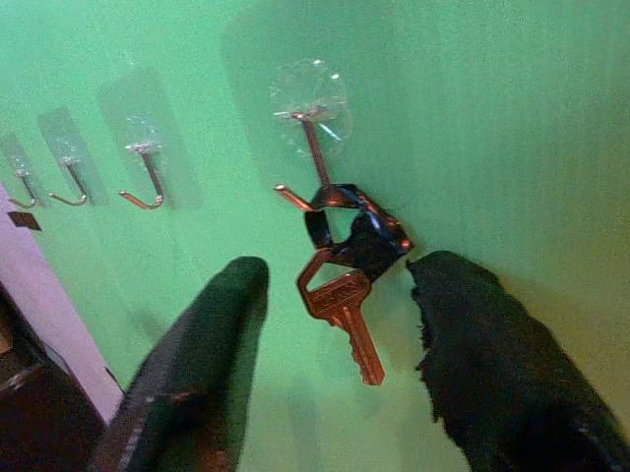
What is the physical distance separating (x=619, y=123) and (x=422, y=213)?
43 mm

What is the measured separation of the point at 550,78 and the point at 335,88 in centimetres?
4.8

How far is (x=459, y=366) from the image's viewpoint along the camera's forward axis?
81mm

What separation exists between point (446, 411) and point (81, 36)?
0.187 metres

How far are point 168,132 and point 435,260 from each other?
0.111 meters

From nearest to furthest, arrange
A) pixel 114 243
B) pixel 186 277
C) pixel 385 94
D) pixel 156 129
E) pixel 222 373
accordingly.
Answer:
pixel 222 373 < pixel 385 94 < pixel 156 129 < pixel 186 277 < pixel 114 243

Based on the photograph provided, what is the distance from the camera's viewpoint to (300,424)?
0.192m

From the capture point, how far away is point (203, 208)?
162 mm

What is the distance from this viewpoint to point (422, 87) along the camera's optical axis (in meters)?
0.086

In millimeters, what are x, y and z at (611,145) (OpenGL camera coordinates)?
(53, 15, -70)

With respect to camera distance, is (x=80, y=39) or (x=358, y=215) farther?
(x=80, y=39)

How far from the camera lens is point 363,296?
4.62 inches

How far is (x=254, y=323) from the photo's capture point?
0.086 m

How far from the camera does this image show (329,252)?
11.9 centimetres

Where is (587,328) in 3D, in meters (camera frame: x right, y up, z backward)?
(0.060, -0.021, -0.087)

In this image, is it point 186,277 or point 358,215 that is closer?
point 358,215

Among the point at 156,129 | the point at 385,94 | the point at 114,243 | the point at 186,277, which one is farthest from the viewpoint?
the point at 114,243

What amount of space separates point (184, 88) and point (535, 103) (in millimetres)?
108

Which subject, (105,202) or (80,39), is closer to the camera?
(80,39)

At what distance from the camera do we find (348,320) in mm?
120

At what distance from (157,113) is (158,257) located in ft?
0.284

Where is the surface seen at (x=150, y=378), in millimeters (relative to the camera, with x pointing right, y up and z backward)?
(-27, -24, -65)

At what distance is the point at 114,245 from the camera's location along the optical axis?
246 millimetres
